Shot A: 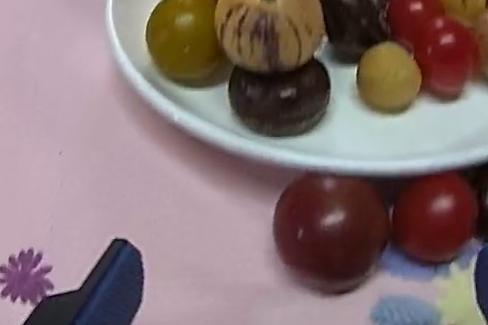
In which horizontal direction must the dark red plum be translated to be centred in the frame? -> Left.
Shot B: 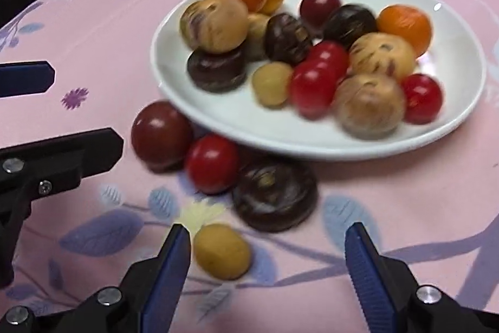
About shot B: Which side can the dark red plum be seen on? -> Left.
